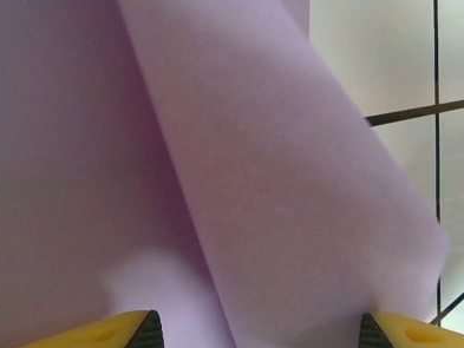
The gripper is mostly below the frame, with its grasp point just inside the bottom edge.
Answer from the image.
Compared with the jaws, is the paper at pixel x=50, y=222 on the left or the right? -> Left.
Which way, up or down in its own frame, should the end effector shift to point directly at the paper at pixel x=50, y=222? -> Up.
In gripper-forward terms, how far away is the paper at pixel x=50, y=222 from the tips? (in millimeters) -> 7 millimeters.
